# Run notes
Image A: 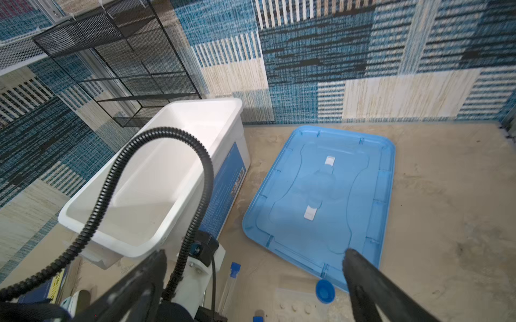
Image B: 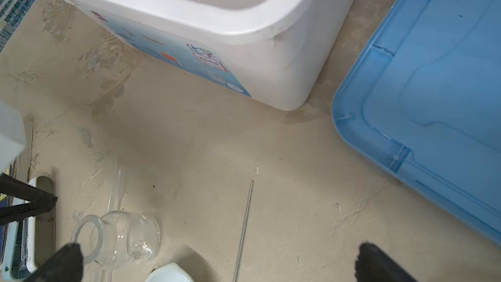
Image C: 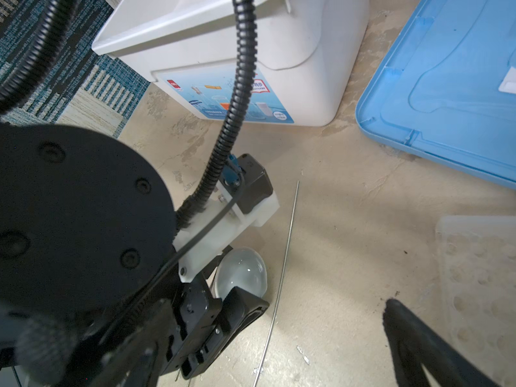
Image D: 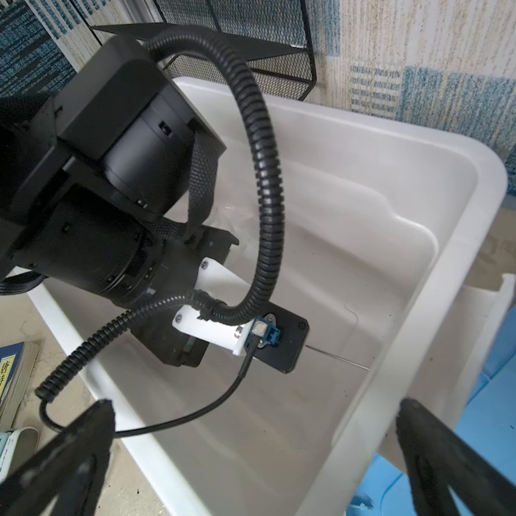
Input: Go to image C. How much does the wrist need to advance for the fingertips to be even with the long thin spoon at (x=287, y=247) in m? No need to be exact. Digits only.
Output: 0.13
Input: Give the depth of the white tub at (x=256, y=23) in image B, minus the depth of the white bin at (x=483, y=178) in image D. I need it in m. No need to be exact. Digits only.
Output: -0.03
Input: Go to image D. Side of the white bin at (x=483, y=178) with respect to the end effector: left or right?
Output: right
